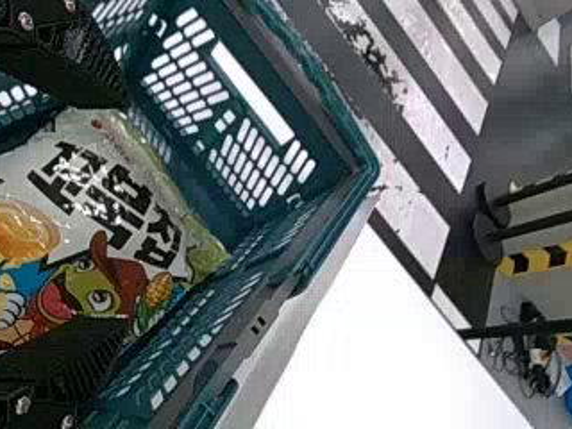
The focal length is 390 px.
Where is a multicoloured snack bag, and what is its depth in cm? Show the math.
Position in the image: (81, 240)
Edge pixels: (5, 154), (95, 315)
Apparent size = sqrt((95 - 5)**2 + (315 - 154)**2) = 184 px
Real size ~ 11.2 cm
Depth = focal length * real size / apparent size = 390 * 11.2 / 184 = 23.7 cm
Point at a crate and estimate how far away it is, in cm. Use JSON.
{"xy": [242, 113], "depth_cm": 29.7}
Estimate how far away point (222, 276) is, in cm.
29.3
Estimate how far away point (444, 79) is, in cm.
278.1
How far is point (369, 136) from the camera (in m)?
1.953
